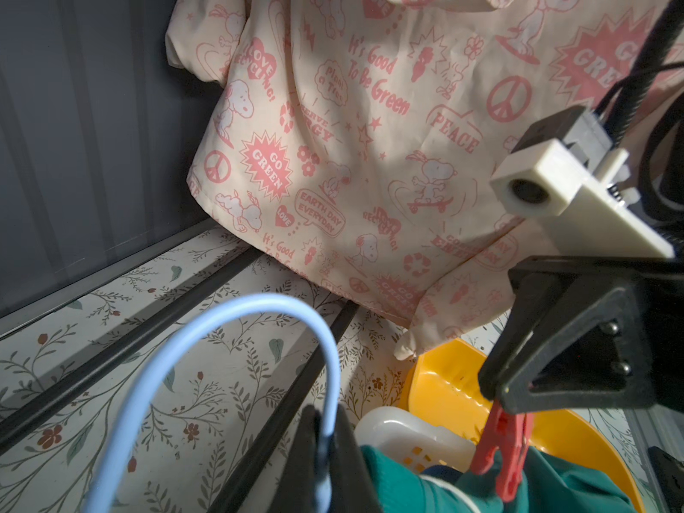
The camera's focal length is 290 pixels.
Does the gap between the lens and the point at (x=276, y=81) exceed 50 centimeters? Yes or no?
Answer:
No
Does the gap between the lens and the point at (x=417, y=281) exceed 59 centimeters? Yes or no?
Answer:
No
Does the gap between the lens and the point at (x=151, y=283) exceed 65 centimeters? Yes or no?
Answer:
No
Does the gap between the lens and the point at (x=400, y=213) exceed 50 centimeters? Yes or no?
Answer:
No
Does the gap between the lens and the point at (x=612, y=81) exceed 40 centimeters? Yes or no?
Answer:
No
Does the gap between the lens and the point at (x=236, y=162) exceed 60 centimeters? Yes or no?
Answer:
No
